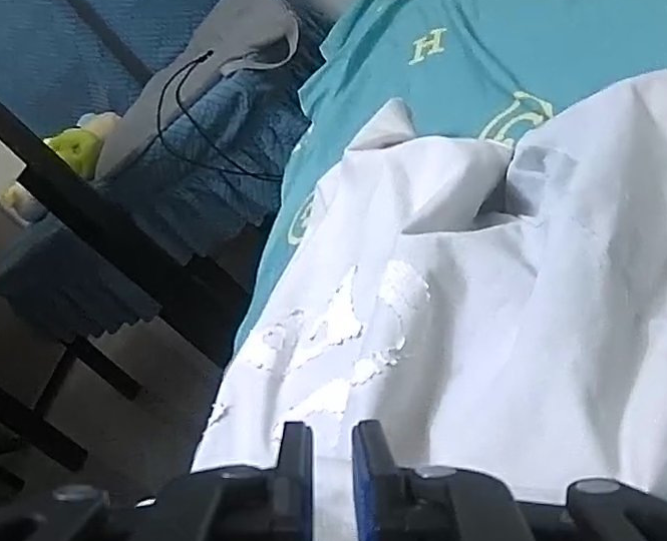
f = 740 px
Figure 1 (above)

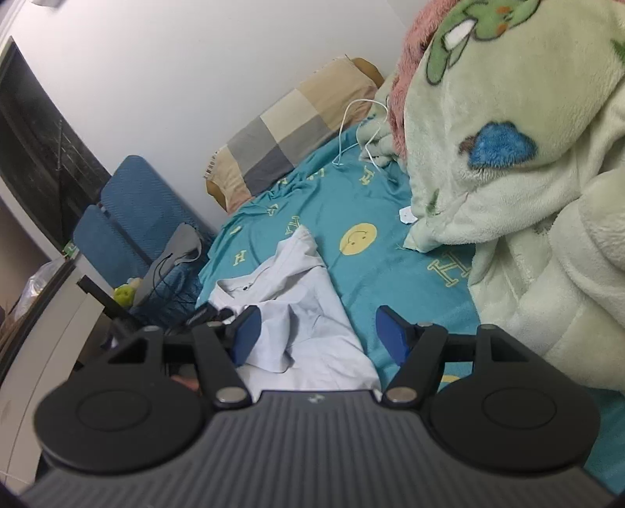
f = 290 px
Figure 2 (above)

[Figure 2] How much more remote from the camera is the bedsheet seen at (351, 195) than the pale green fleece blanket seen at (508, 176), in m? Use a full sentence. Subtracting the depth of the pale green fleece blanket seen at (508, 176) from that of the bedsheet seen at (351, 195) gives 0.418 metres.
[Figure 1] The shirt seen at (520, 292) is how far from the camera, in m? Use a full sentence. Relative to the camera, the shirt seen at (520, 292) sits at a depth of 0.305 metres.
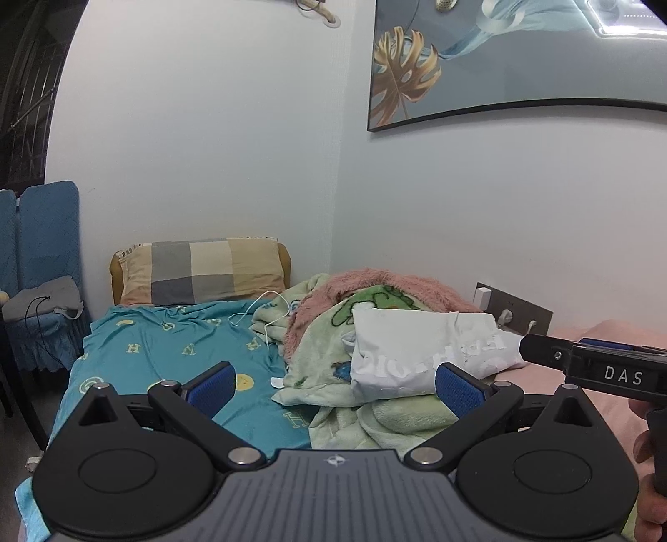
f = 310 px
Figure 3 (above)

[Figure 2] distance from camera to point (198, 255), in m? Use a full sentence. The camera sees point (198, 255) at a depth of 1.098 metres.
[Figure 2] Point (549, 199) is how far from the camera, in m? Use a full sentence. From the lens, point (549, 199) is about 0.163 metres away.
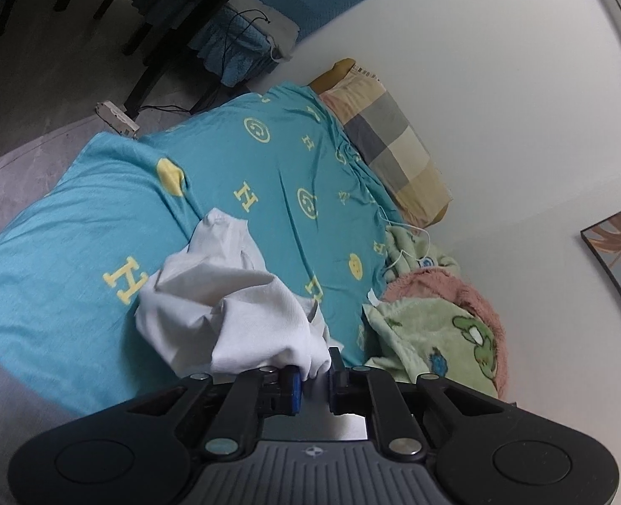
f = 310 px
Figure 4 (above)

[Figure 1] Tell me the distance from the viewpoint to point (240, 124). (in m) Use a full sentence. Seen from the camera, point (240, 124) lies at a depth of 1.112 metres.
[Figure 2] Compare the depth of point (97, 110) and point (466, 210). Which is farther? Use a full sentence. Of point (97, 110) and point (466, 210), the one sitting further away is point (97, 110).
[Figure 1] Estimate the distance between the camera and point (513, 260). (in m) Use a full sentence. The camera's distance to point (513, 260) comes out to 0.316 metres.
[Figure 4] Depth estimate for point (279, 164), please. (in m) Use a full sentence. The image puts point (279, 164) at a depth of 0.666 metres.
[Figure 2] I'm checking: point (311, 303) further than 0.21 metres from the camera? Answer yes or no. yes
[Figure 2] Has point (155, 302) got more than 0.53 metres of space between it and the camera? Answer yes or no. yes
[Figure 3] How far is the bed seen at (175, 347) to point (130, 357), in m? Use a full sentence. The distance from the bed seen at (175, 347) to point (130, 357) is 0.143 metres.
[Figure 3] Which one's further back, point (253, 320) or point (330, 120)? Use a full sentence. Measured from the camera, the farther of point (253, 320) and point (330, 120) is point (330, 120).
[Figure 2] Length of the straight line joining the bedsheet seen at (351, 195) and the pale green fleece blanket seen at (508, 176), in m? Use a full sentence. The actual distance between the bedsheet seen at (351, 195) and the pale green fleece blanket seen at (508, 176) is close to 0.426 metres.
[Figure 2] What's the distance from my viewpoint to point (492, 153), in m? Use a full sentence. From where the picture was taken, point (492, 153) is about 0.180 metres away.
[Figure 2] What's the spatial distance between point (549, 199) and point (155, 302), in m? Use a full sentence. Point (549, 199) and point (155, 302) sit about 1.252 metres from each other.
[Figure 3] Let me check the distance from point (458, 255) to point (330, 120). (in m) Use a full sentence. The 3D distance between point (458, 255) and point (330, 120) comes to 1.073 metres.
